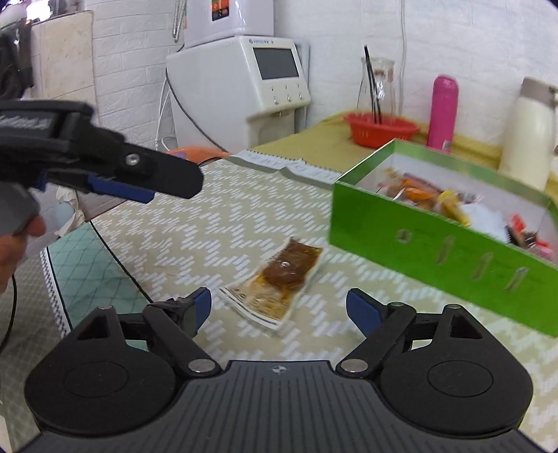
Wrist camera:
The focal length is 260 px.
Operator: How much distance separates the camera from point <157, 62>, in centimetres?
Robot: 76.4 centimetres
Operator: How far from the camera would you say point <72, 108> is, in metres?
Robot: 0.055 metres
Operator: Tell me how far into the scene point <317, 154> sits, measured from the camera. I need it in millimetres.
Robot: 497 millimetres
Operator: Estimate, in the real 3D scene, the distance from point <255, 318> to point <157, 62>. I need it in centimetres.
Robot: 100.9 centimetres
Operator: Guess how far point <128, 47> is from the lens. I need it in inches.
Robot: 25.4 inches
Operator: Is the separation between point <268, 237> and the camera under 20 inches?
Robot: yes
